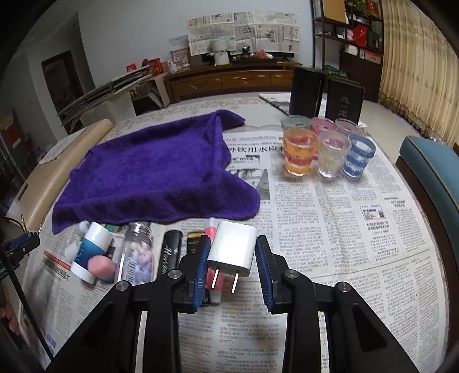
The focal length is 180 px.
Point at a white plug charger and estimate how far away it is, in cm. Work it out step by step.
Position in the image: (233, 245)
Edges: (209, 252), (252, 261)
Size in the image = √((252 - 209)² + (261 - 252)²) = 44 px
Real size ≈ 2.6 cm
Depth = focal length · real size / size in the image = 180 · 2.6 / 44 = 10.6 cm
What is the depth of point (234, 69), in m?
1.637
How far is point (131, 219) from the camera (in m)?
0.206
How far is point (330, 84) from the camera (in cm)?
26.3
